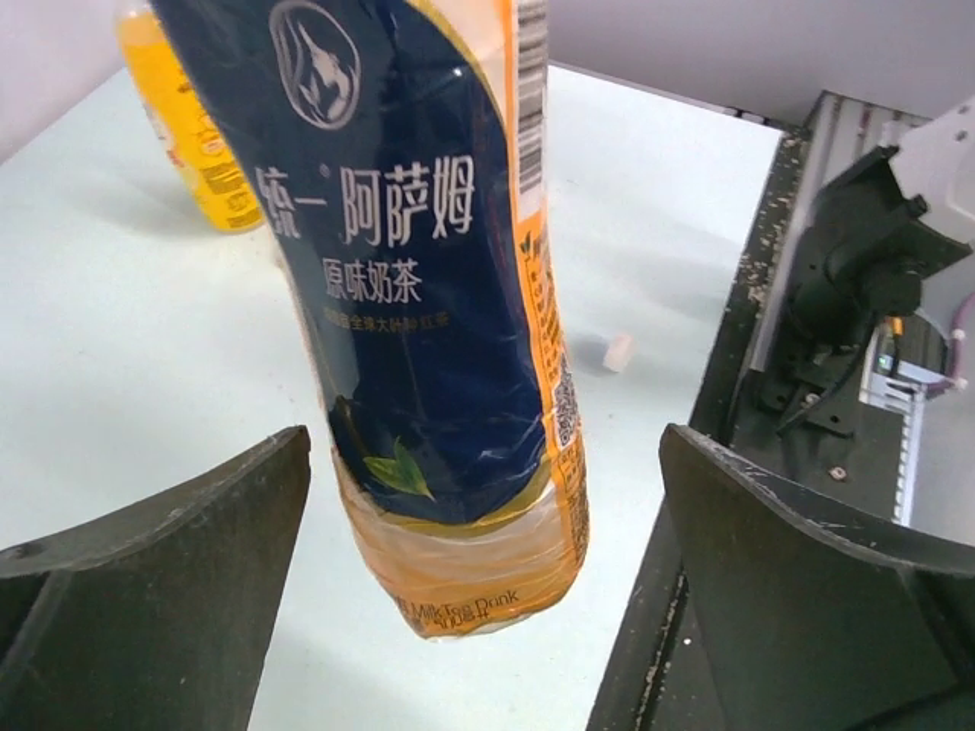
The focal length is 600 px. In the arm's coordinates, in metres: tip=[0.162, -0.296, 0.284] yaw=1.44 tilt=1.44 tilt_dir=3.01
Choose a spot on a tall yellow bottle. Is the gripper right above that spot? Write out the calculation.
Tall yellow bottle: at (198, 151)
Going straight down, the gripper lands at: (485, 440)
Offset right in the image: about -0.230 m
Offset up in the image: about 0.331 m
Image right, in the arm's axes = (cos(yaw), sin(yaw)) = (cos(1.44), sin(1.44)) = (0.130, 0.991)
Image up, in the arm's axes = (-sin(yaw), cos(yaw)) = (-0.991, 0.130)
Move = offset right * image right + offset up * image up = -0.230 * (0.130, 0.991) + 0.331 * (-0.991, 0.130) = (-0.358, -0.185) m
New position = tip + move = (0.162, -0.296) + (-0.358, -0.185) = (-0.196, -0.481) m
Length of the move = sqrt((-0.358)^2 + (-0.185)^2) = 0.403 m
Lined up (within 0.02 m)? 0.403 >= 0.02, so no
